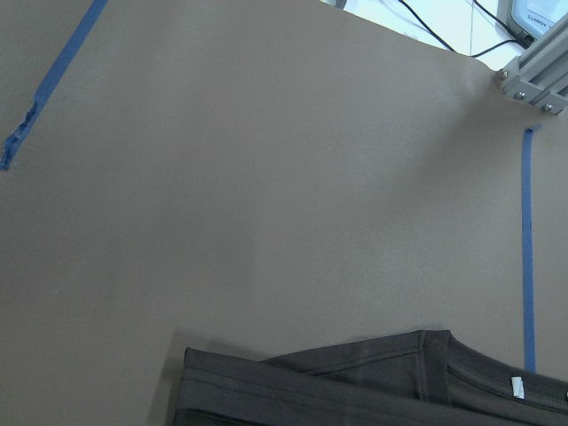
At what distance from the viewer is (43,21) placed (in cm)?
31.3

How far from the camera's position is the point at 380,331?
292 mm

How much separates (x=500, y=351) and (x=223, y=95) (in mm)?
291

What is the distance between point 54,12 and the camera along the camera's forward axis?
31.8 cm

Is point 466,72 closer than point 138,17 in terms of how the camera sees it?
No

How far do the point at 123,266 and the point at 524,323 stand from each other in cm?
30.2

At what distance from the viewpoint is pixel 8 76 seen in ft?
0.950

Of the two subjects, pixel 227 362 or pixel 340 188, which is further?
pixel 340 188

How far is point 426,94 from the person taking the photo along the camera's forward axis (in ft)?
1.274

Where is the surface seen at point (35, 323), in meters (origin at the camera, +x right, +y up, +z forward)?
(-0.145, -0.063, 0.240)

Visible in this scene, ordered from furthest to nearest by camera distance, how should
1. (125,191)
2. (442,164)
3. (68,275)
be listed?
(442,164) > (125,191) > (68,275)

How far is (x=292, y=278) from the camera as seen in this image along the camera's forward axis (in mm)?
290

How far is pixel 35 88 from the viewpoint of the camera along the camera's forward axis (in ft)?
0.957

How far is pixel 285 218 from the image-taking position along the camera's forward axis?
305 mm

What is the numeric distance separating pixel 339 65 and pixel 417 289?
208mm

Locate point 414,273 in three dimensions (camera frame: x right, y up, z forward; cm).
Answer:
(10.0, -4.5, 31.6)

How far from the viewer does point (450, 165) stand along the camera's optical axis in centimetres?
36.4

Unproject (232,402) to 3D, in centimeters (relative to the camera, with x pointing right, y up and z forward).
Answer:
(-3.1, -11.3, 25.0)

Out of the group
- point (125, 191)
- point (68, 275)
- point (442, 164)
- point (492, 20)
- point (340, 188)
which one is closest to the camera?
point (68, 275)

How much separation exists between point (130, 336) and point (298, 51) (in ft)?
0.884

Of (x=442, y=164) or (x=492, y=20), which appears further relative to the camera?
(x=492, y=20)

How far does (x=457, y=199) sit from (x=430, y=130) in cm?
6.8

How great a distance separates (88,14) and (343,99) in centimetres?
21.7
